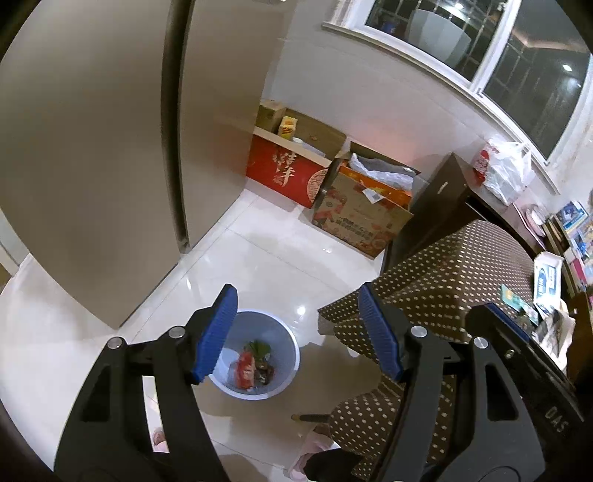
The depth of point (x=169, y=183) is 59 cm.
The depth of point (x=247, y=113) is 76 cm.
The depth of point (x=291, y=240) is 108 cm.
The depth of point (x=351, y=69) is 88 cm.
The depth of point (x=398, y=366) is 6 cm.
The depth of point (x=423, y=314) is 23 cm.
